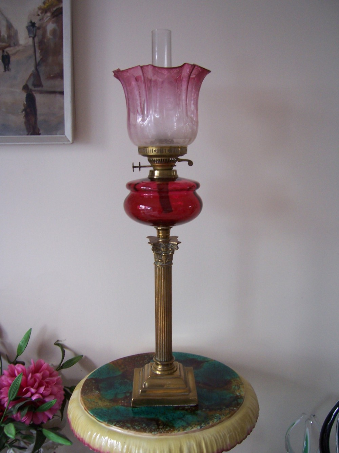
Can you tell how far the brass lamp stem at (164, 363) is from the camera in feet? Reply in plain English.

It's about 3.8 feet away.

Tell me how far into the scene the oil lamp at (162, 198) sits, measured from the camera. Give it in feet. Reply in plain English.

The oil lamp at (162, 198) sits about 3.5 feet away.

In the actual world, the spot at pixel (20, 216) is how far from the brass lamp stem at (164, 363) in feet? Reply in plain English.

Straight line: 1.6 feet.

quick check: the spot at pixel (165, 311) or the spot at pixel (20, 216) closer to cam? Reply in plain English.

Should be the spot at pixel (165, 311).

